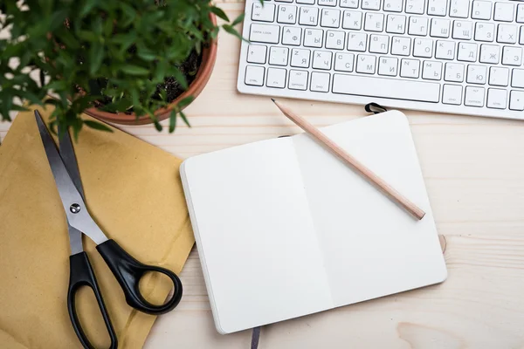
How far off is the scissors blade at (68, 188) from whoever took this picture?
Its depth is about 0.653 meters.
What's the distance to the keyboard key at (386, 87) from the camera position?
Approximately 0.659 meters.
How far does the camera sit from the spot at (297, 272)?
0.655 meters.
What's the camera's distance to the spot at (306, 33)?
0.660 meters.
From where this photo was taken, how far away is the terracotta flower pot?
Close to 0.619 meters.
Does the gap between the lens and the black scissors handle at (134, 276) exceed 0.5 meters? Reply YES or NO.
YES
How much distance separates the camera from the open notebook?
I'd say 0.659 meters.
